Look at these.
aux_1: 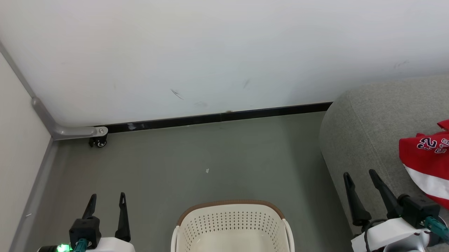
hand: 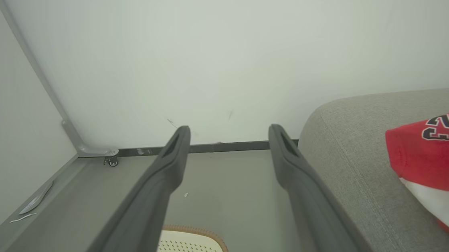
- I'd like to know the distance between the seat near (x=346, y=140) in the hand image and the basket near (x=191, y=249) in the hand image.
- About 16.3 inches.
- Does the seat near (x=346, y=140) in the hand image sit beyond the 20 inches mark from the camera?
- No.
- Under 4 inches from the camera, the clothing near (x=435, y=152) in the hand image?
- No.
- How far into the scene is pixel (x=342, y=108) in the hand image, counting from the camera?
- About 16.6 inches.
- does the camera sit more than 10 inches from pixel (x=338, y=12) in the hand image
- Yes.
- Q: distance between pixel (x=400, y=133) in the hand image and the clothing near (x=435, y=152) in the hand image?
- About 1.4 inches.
